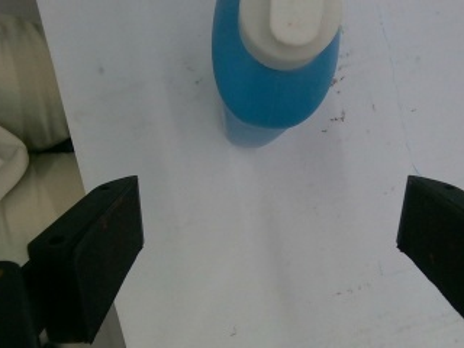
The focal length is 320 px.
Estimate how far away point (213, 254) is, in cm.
29.2
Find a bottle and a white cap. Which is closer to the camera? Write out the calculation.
Bottle: pixel (254, 86), depth ≈ 12.5 cm
White cap: pixel (289, 28), depth ≈ 9.6 cm
Depths: 9.6 < 12.5
Answer: white cap
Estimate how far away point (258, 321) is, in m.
0.300
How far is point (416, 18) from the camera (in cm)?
28.2
